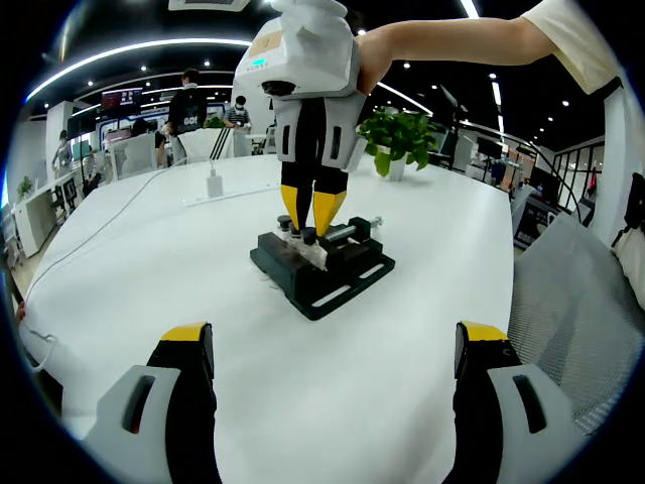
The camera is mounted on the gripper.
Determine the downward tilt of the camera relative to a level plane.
30°
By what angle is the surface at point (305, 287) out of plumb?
6°
